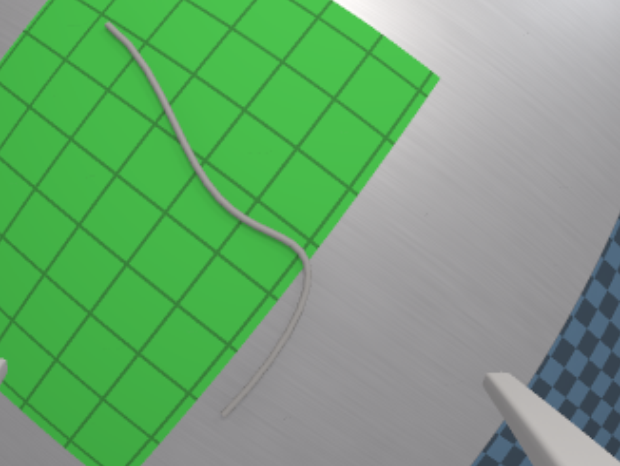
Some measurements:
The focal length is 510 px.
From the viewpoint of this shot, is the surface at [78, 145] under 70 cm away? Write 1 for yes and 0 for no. 1
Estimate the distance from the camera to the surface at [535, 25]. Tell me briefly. Around 37.1 cm.
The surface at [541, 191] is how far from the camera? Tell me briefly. The surface at [541, 191] sits about 36.6 cm away.
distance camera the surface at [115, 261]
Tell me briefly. I'd estimate 33.5 cm.
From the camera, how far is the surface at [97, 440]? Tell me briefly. The surface at [97, 440] sits about 32.9 cm away.
